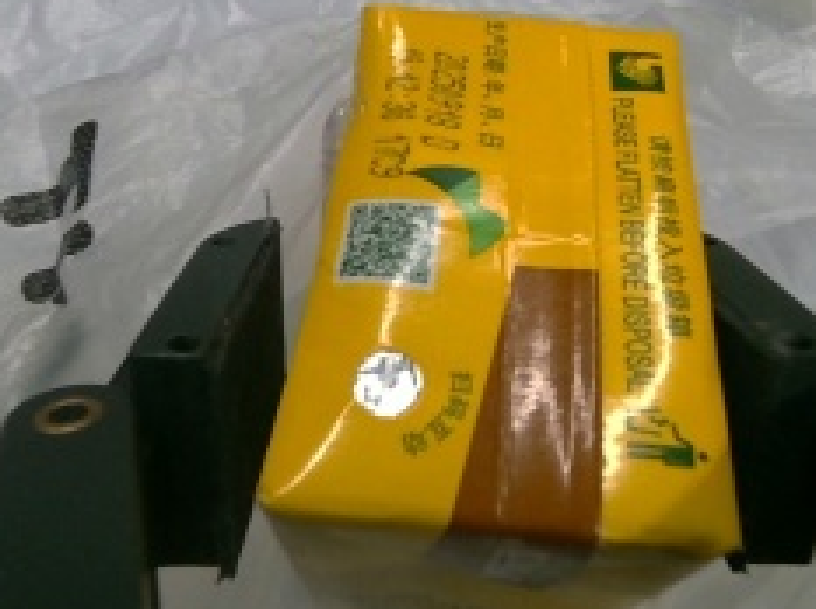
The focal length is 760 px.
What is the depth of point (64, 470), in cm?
6.3
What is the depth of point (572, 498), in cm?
6.7
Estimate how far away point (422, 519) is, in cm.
6.6
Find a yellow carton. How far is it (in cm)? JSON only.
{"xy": [499, 481], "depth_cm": 6.7}
